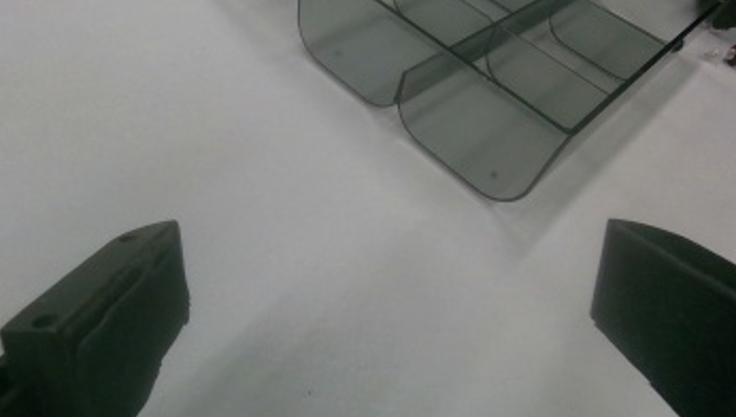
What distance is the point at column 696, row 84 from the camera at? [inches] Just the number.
9.9
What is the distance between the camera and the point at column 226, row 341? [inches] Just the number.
5.1
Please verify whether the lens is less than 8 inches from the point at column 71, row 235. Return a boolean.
true
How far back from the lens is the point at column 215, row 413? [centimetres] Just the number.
11.8
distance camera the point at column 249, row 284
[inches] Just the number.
5.5
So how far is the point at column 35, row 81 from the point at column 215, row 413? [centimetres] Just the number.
14.5
